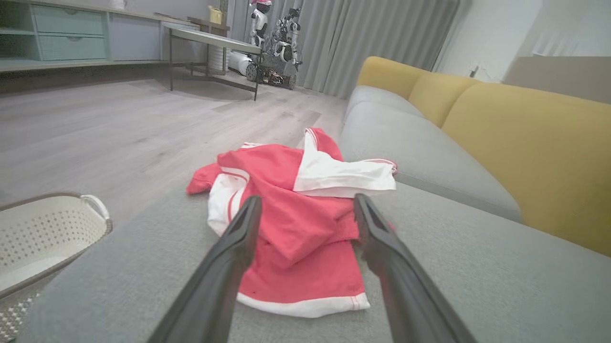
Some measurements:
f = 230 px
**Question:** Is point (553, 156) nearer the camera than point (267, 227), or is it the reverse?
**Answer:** point (267, 227)

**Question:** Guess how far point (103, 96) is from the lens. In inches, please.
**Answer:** 57.2

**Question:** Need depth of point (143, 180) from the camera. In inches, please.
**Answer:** 34.3

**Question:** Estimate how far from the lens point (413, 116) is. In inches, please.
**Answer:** 54.8

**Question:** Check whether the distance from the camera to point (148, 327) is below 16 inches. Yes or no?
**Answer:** Yes.

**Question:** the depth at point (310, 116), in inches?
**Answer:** 88.2

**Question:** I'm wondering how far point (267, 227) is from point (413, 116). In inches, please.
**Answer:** 56.2

